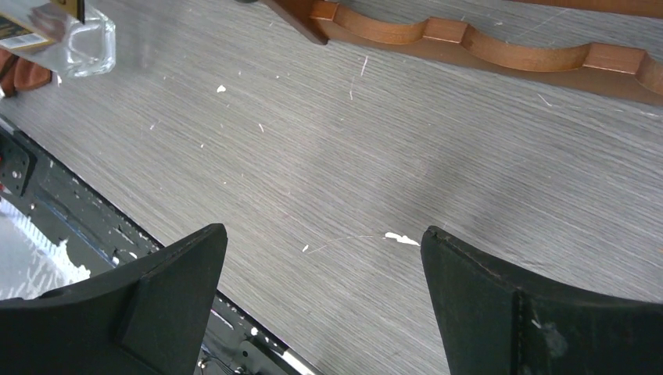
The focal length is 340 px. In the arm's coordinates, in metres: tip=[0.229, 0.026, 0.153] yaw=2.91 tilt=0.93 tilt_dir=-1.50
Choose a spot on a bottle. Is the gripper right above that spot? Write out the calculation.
Bottle: at (61, 35)
Going straight down, the gripper lands at: (387, 212)
Offset right in the image ~ -0.306 m
Offset up in the image ~ 0.171 m
Image right, in the arm's axes = (cos(yaw), sin(yaw)) = (cos(2.91), sin(2.91)) = (-0.973, 0.230)
Image up, in the arm's axes = (-sin(yaw), cos(yaw)) = (-0.230, -0.973)
Move = offset right * image right + offset up * image up = -0.306 * (-0.973, 0.230) + 0.171 * (-0.230, -0.973) = (0.258, -0.237) m
New position = tip + move = (0.229, 0.026) + (0.258, -0.237) = (0.487, -0.211) m
Distance to move = sqrt(0.258**2 + (-0.237)**2) = 0.350 m
Lined up (within 0.02 m)? 0.350 >= 0.02, so no
